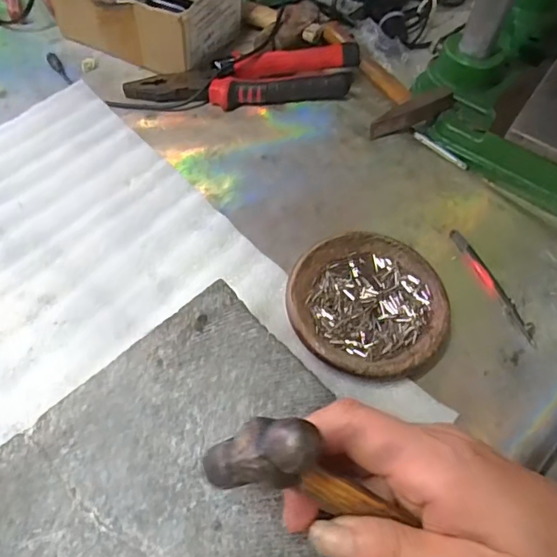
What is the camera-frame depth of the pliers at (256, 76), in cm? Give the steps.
Edge pixels: (124, 93), (357, 66)
Actual size parallel to the image plane ≈ 22.7 cm
Size in the image = √((357 − 124)² + (93 − 66)²) = 235 px
Focal length ≈ 500 px
Distance = focal length × actual size / size in the image = 500 × 22.7 / 235 = 48.3 cm
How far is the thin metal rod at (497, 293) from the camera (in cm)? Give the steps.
Edge pixels: (450, 232), (533, 342)
Actual size parallel to the image plane ≈ 10.5 cm
Size in the image = √((533 − 450)² + (342 − 232)²) = 138 px
Distance = focal length × actual size / size in the image = 500 × 10.5 / 138 = 38.0 cm
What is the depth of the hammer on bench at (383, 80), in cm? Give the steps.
Edge pixels: (332, 22), (387, 136)
Actual size parallel to the image plane ≈ 12.6 cm
Size in the image = √((387 − 332)² + (136 − 22)²) = 127 px
Distance = focal length × actual size / size in the image = 500 × 12.6 / 127 = 49.6 cm
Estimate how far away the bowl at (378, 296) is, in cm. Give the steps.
Edge pixels: (285, 304), (449, 304)
Actual size parallel to the image plane ≈ 11.7 cm
Size in the image = 449 − 285 = 164 px
Distance = focal length × actual size / size in the image = 500 × 11.7 / 164 = 35.7 cm
